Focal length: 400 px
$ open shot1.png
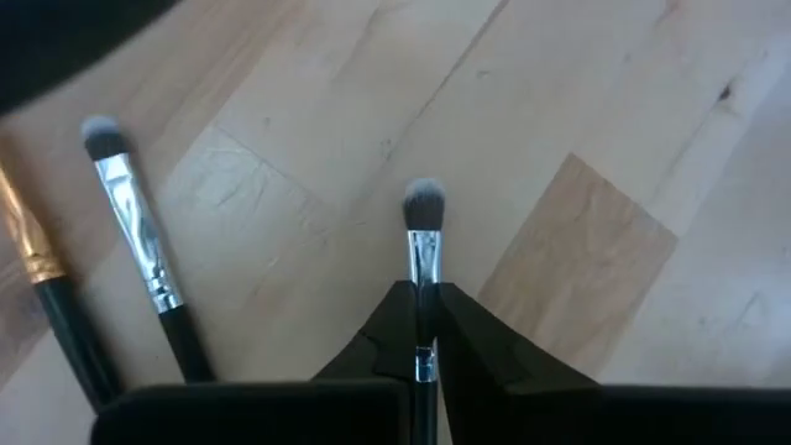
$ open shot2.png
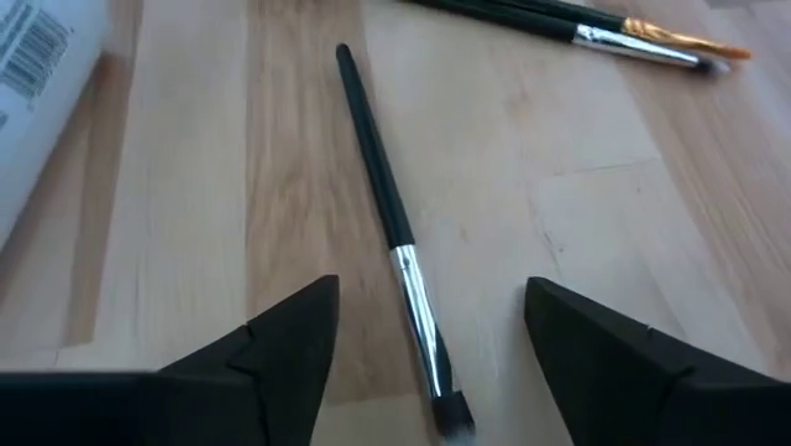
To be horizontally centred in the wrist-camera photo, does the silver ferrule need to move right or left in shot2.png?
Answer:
Left
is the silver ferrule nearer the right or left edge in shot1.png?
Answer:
Left
